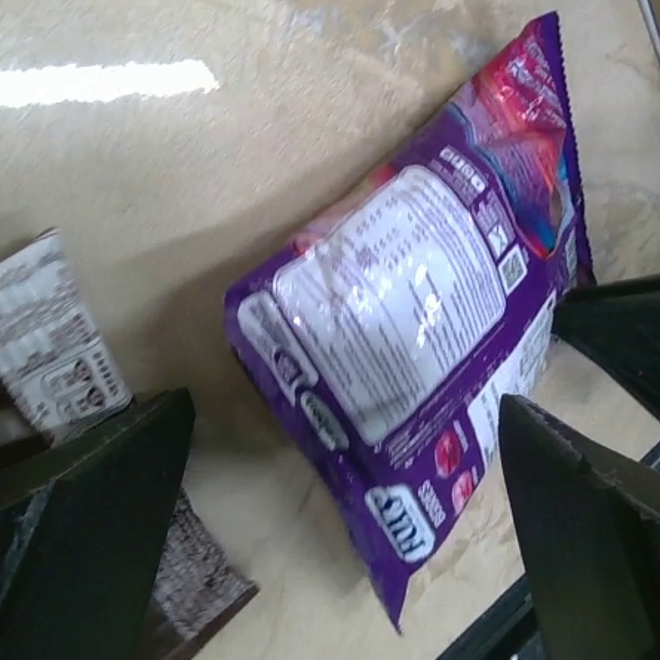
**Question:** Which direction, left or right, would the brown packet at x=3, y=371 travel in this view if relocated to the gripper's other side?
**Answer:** right

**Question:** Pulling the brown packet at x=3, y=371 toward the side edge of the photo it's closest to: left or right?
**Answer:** left

